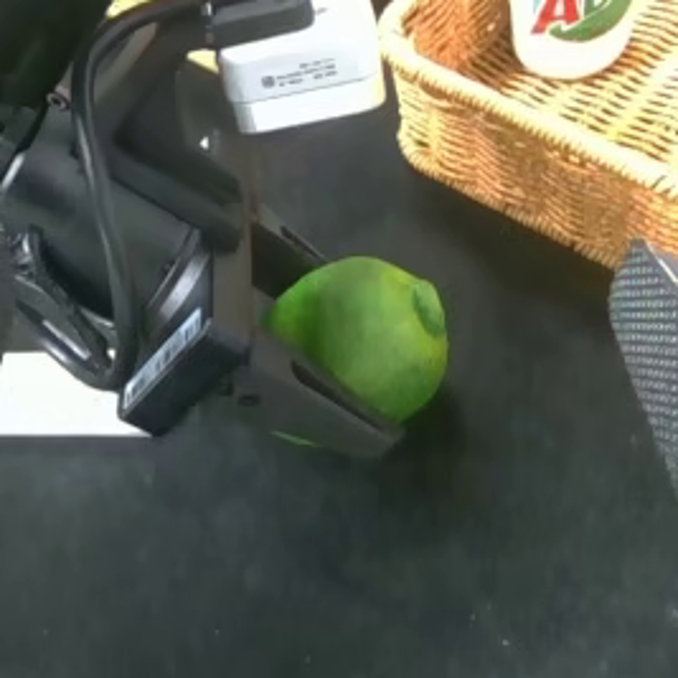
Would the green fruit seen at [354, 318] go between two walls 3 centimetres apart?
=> no
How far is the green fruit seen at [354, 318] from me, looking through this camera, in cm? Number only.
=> 27.9
